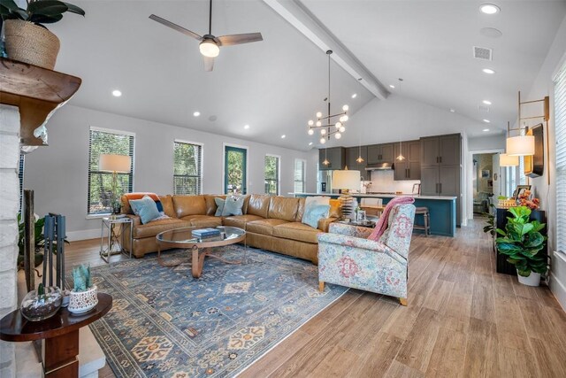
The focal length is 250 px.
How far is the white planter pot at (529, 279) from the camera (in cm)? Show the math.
Opposite edges: (517, 278), (540, 279)
Real span ≈ 27.2 cm
Span in pixels = √((540 − 517)² + (279 − 278)²) = 23 px
Depth = focal length × real span / span in pixels = 250 × 27.2 / 23 = 295.7 cm
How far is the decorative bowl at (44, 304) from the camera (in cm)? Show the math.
Opposite edges: (21, 303), (62, 303)
Real span ≈ 16.1 cm
Span in pixels = 62 − 21 = 41 px
Depth = focal length × real span / span in pixels = 250 × 16.1 / 41 = 98.2 cm
